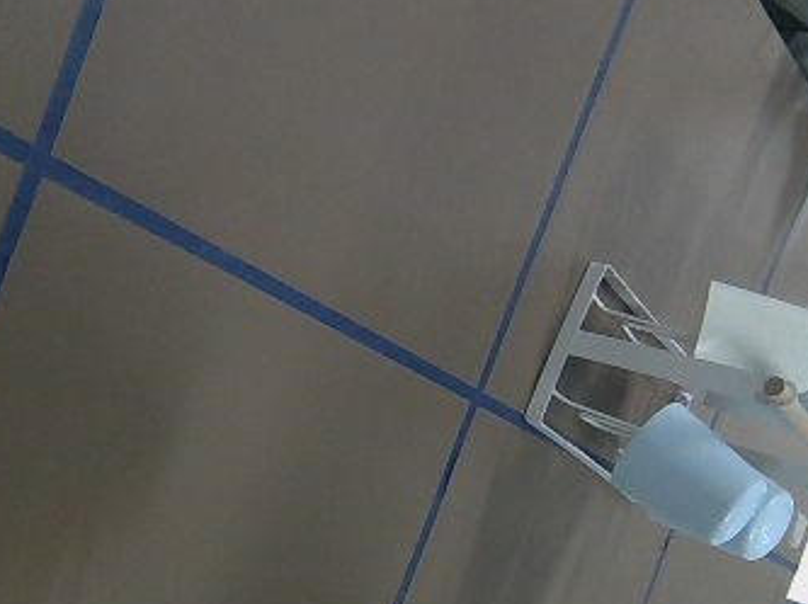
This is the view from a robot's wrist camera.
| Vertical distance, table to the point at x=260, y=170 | 0.00 m |
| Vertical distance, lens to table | 0.44 m |
